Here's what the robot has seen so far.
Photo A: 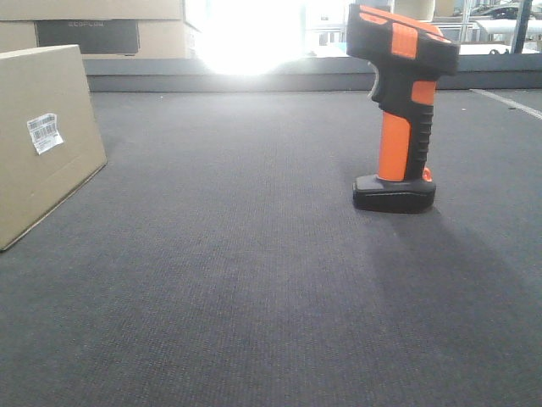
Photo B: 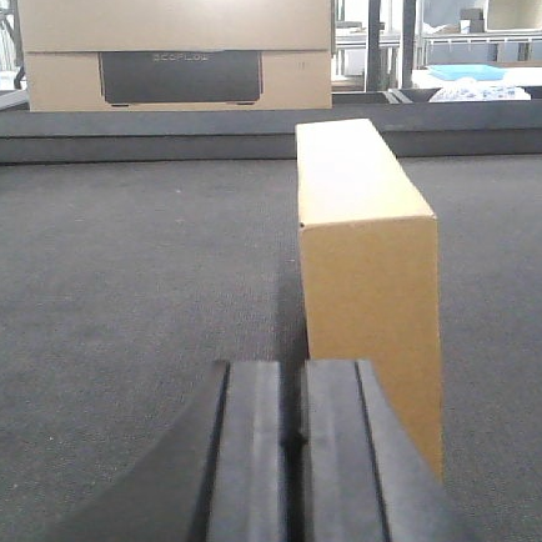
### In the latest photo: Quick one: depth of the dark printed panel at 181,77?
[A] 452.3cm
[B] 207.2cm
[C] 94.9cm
C

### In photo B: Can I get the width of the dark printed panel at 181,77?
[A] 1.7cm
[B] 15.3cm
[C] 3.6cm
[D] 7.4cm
D

